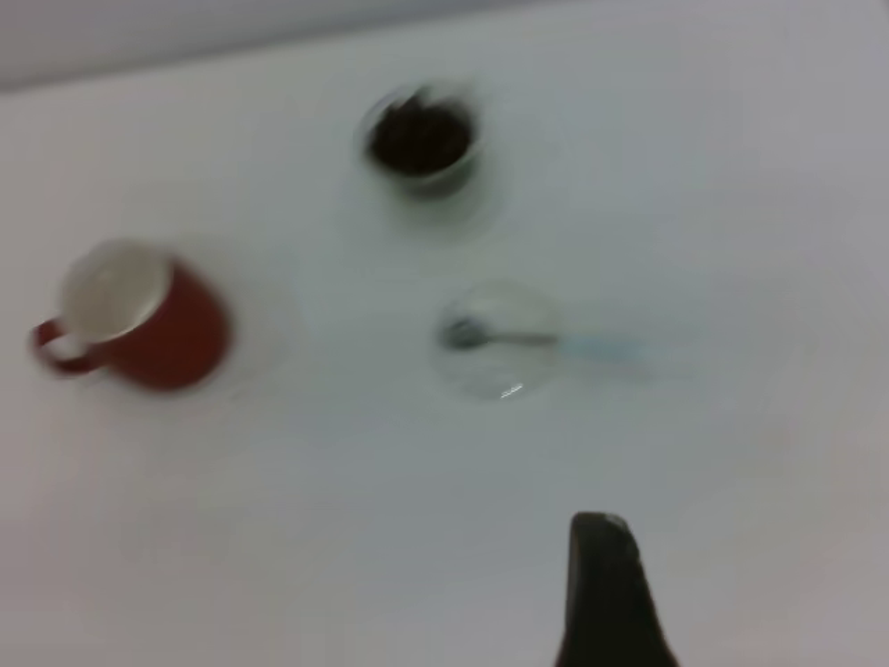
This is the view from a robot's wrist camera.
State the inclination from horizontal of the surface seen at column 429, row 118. Around 3 deg.
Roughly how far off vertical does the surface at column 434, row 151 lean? Around 68 deg.
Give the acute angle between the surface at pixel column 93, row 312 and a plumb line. Around 61 deg.
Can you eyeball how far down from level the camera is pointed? Around 61 deg.
